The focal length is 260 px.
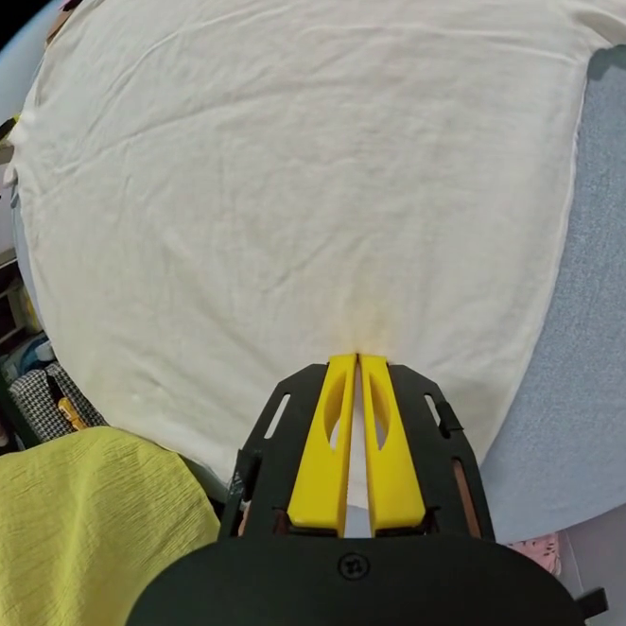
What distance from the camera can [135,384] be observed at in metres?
0.285

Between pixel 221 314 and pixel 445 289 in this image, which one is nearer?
pixel 445 289

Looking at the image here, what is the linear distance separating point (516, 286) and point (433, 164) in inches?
3.57

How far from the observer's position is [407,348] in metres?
0.171

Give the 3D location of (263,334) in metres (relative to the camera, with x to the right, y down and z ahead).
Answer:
(-0.038, 0.015, 0.202)

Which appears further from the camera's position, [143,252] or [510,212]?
[143,252]

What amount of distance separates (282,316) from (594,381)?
0.261 meters

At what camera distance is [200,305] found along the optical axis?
0.213m

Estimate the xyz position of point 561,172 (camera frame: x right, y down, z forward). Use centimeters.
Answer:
(14.2, -9.7, 10.4)

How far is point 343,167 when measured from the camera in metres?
0.149

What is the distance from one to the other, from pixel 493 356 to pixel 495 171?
122mm

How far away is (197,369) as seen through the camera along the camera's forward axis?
0.780 feet

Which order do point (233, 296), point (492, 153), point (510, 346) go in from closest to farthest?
point (492, 153)
point (510, 346)
point (233, 296)

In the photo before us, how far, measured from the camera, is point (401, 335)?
6.67 inches

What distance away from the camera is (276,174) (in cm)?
16.3

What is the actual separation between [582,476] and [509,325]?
0.789 feet

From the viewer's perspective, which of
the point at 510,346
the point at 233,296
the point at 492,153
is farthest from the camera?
the point at 233,296

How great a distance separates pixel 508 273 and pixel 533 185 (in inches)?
2.30

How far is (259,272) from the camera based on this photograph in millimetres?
187

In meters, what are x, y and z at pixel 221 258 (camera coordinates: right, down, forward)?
(-0.068, -0.041, 0.193)

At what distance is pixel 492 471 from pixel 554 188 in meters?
0.250

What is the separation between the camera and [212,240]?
0.192 metres
